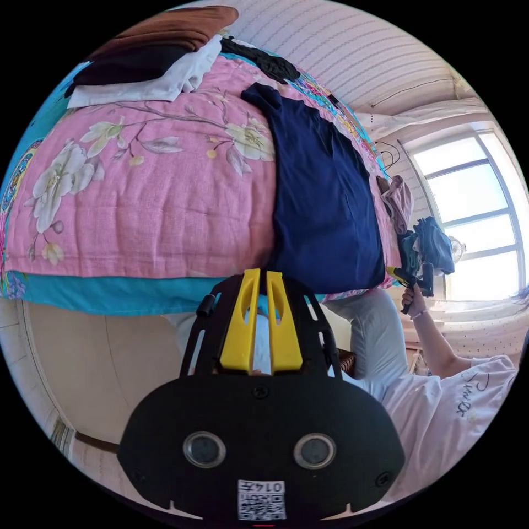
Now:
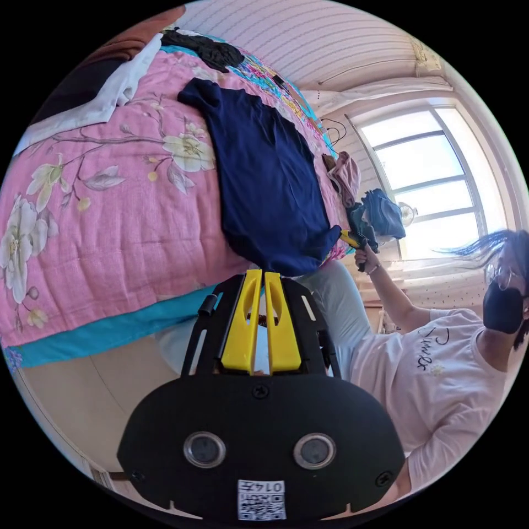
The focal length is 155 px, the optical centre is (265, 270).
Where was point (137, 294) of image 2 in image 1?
[166, 261]
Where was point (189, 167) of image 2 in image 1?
[248, 154]
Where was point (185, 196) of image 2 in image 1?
[241, 179]
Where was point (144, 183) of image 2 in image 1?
[201, 157]
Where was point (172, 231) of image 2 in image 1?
[221, 206]
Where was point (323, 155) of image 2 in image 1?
[377, 177]
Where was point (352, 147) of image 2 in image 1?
[405, 174]
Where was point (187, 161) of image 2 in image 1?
[247, 148]
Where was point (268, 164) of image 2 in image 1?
[325, 171]
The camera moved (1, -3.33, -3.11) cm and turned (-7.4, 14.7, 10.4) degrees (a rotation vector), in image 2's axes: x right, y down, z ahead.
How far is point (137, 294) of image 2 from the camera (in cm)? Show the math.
Same point in image 1: (166, 261)
Lens distortion: too large to triangulate
Depth ≈ 14.7 cm
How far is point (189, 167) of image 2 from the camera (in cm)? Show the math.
Same point in image 1: (248, 154)
Lens distortion: too large to triangulate
Depth ≈ 19.1 cm
